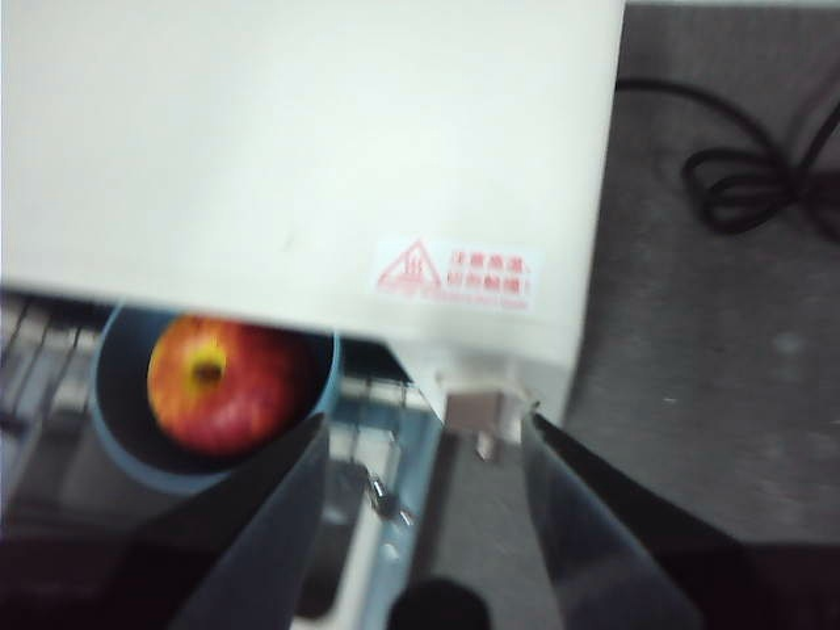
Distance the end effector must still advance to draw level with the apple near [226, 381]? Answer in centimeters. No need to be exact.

Approx. 11 cm.

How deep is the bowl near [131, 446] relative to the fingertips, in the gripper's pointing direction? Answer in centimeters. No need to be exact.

The bowl near [131, 446]: 11 cm.

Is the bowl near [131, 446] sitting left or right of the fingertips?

Left!

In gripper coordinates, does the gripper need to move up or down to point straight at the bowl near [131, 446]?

For pointing at the bowl near [131, 446], the required vertical shift in the gripper's own frame is down.

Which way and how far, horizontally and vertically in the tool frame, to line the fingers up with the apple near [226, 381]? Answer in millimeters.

Move the gripper 88 mm to the left and 48 mm down.

